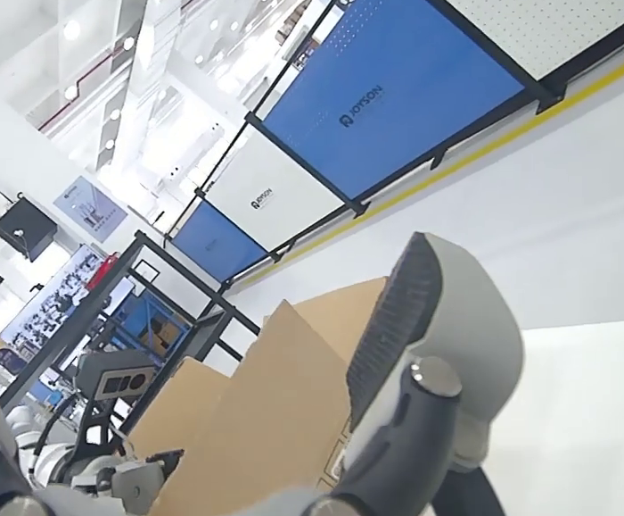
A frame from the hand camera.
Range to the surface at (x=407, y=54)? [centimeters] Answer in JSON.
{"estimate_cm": 250.9}
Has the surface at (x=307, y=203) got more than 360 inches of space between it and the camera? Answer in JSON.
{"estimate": false}
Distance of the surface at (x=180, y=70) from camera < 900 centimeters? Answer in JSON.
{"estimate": true}
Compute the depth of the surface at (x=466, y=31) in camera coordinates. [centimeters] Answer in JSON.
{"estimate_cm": 230.1}
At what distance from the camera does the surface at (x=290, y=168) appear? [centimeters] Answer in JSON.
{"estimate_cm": 358.5}
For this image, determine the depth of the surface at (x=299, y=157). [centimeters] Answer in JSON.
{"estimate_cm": 350.8}
